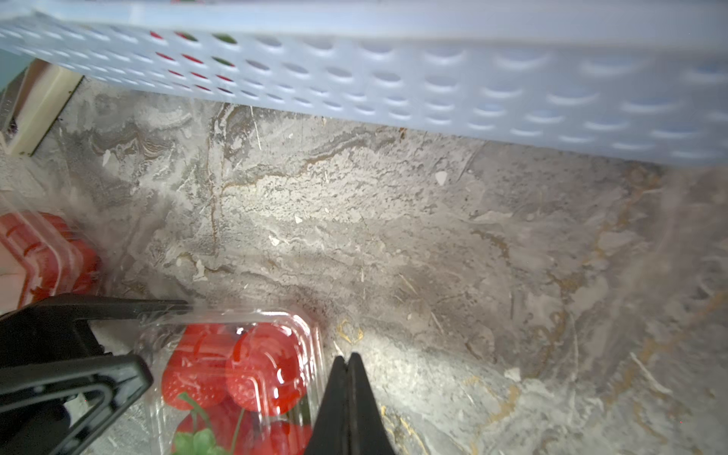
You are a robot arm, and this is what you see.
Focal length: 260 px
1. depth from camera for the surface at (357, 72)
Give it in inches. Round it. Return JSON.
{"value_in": 3}
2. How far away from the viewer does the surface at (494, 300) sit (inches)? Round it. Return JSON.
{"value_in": 5}
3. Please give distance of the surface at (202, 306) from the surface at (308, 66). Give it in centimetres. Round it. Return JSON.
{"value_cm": 16}
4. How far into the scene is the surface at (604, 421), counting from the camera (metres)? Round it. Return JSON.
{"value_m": 0.10}
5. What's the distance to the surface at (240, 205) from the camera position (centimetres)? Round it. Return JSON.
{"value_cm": 16}
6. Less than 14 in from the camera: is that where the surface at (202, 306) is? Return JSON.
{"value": true}
